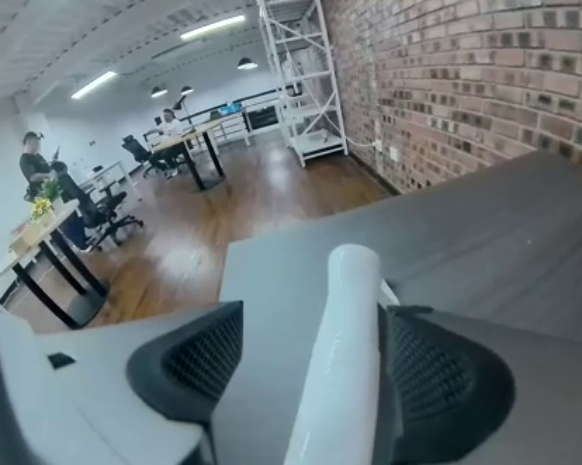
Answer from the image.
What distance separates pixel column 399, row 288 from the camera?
22.1 cm.
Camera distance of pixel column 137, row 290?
157.2 cm.
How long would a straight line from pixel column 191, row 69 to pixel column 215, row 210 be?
410.9 cm.
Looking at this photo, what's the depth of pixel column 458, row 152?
74.4 cm.
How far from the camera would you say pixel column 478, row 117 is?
55.8 cm.
